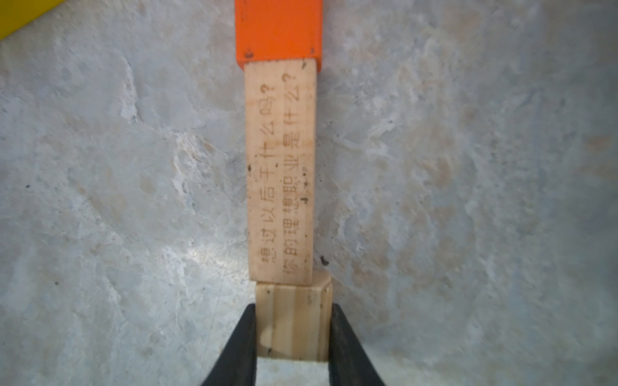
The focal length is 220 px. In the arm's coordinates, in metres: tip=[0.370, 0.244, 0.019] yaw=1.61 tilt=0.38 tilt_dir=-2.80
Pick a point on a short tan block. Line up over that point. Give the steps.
Short tan block: at (294, 321)
Where the gripper would land: (296, 316)
Offset right in the picture ≈ 0.000 m
Offset up in the picture ≈ 0.005 m (as if seen from straight overhead; perspective puts the point's pixel below the landing spot)
Picture right, in the arm's axes = (cos(yaw), sin(yaw)) = (cos(1.61), sin(1.61)) = (-0.039, 0.999)
Picture up, in the arm's axes = (-sin(yaw), cos(yaw)) = (-0.999, -0.039)
Move = offset right × picture right + offset up × picture up = 0.000 × (-0.039, 0.999) + 0.005 × (-0.999, -0.039) = (-0.005, 0.000) m
Target = tip + move = (0.370, 0.244) + (-0.005, 0.000) = (0.365, 0.244) m
Length of the move = √((-0.005)² + 0.000²) = 0.005 m
Lined up to begin with (within 0.02 m)? 0.005 < 0.02, so yes
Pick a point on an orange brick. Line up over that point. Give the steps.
Orange brick: at (277, 30)
Where the gripper would land: (296, 316)
Offset right in the picture ≈ -0.005 m
Offset up in the picture ≈ 0.103 m
Picture right, in the arm's axes = (cos(yaw), sin(yaw)) = (cos(1.61), sin(1.61)) = (-0.039, 0.999)
Picture up, in the arm's axes = (-sin(yaw), cos(yaw)) = (-0.999, -0.039)
Move = offset right × picture right + offset up × picture up = -0.005 × (-0.039, 0.999) + 0.103 × (-0.999, -0.039) = (-0.103, -0.009) m
Target = tip + move = (0.370, 0.244) + (-0.103, -0.009) = (0.267, 0.235) m
Length of the move = √((-0.103)² + (-0.009)²) = 0.103 m
Lined up to begin with (within 0.02 m)? 0.103 ≥ 0.02, so no
